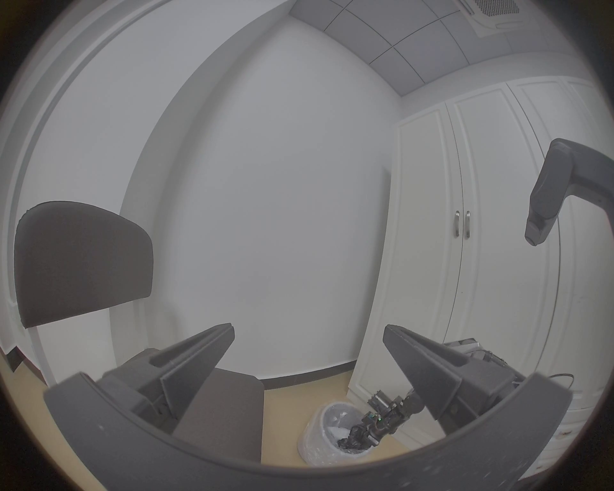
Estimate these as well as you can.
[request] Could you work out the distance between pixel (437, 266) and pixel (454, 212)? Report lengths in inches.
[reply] It comes to 9.5 inches.
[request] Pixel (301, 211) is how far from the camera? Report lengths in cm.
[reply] It's 83.2 centimetres away.
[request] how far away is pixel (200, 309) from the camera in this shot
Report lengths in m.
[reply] Close to 0.609 metres.
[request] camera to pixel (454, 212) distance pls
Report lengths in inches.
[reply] It's 21.5 inches away.
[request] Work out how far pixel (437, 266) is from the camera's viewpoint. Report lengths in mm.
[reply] It's about 577 millimetres away.
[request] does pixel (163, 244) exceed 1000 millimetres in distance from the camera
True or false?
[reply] False.
